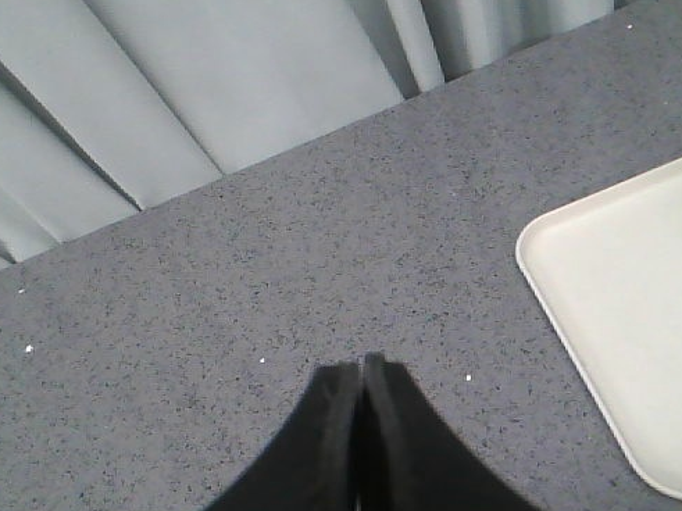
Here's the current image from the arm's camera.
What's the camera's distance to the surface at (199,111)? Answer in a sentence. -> The distance from the camera to the surface at (199,111) is 24.5 inches.
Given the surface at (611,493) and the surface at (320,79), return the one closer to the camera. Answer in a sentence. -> In this photo, of the surface at (611,493) and the surface at (320,79), the one closer to the camera is the surface at (611,493).
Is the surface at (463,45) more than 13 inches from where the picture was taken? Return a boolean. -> True
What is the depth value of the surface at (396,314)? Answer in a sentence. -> The distance between the lens and the surface at (396,314) is 19.8 inches.
